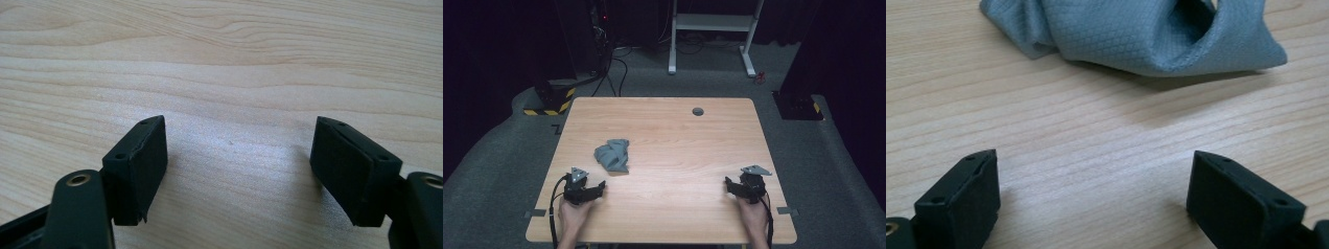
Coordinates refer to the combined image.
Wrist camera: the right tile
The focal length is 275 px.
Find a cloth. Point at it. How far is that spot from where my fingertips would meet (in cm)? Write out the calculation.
Where the fingertips would meet: at (1091, 170), depth ~ 11.4 cm
Cloth: at (1141, 30), depth ~ 10.8 cm
Ahead = object depth - fingertip depth = 10.8 - 11.4 = -0.6 cm
Right of the fingertips ~ 2.0 cm
Down from the fingertips ~ -5.5 cm
Distance = sqrt(ahead**2 + right**2 + down**2) = sqrt((-0.6)**2 + 2.0**2 + (-5.5)**2) = 5.9 cm
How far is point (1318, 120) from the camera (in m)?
0.126
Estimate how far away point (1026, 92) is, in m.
0.132
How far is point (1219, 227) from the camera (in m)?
0.076
